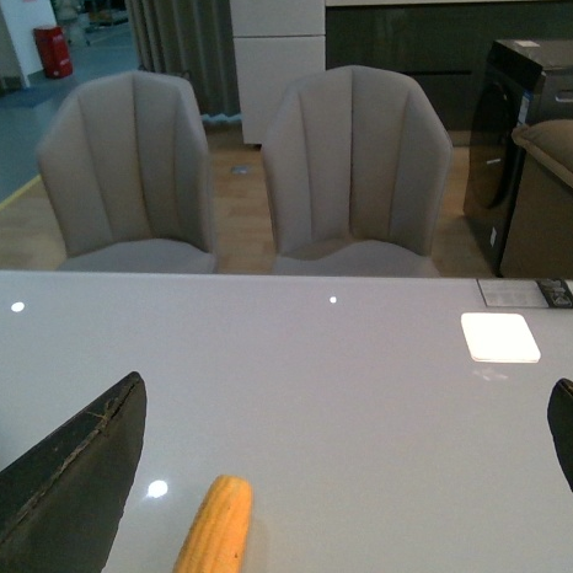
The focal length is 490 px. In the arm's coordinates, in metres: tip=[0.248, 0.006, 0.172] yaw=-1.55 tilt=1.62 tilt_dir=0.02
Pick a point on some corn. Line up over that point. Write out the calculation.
Corn: pixel (217, 525)
Where the gripper would land: below the picture
Gap right in the picture ≈ -0.086 m
Gap up in the picture ≈ 0.173 m
Picture right, in the arm's axes = (cos(yaw), sin(yaw)) = (cos(-1.55), sin(-1.55)) = (0.021, -1.000)
Picture up, in the arm's axes = (-sin(yaw), cos(yaw)) = (1.000, 0.021)
Move = gap right · picture right + gap up · picture up = -0.086 · (0.021, -1.000) + 0.173 · (1.000, 0.021) = (0.171, 0.090) m
Goal = tip + move = (0.248, 0.006) + (0.171, 0.090) = (0.419, 0.096) m
Distance to move = √(0.171² + 0.090²) = 0.193 m
Already lined up (within 0.02 m)? 0.193 ≥ 0.02, so no
